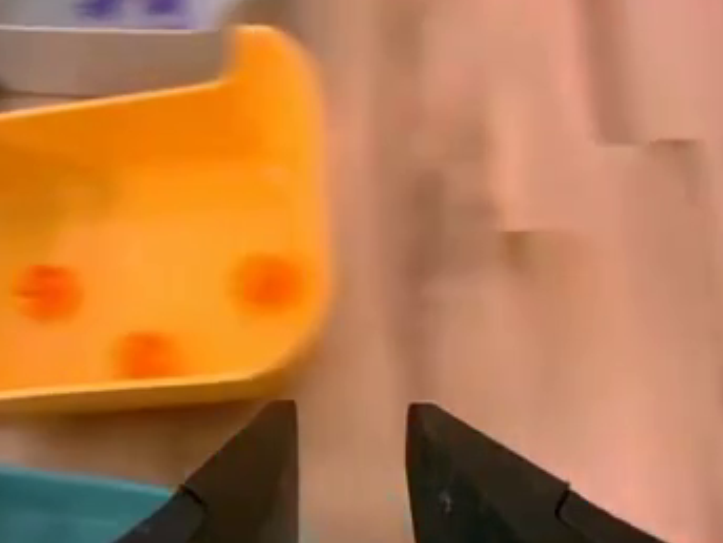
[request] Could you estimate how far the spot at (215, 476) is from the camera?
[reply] 0.075 metres
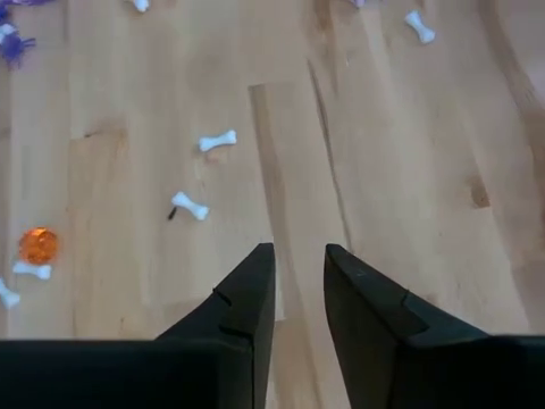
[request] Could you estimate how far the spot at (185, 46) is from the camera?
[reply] 0.267 metres
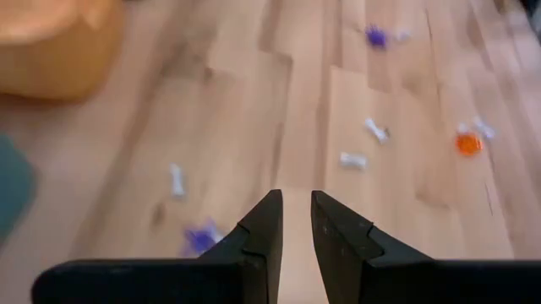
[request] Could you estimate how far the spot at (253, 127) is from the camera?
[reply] 0.255 metres
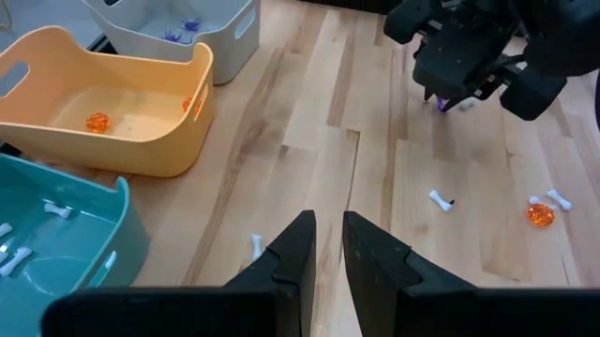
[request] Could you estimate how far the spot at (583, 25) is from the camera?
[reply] 0.183 metres
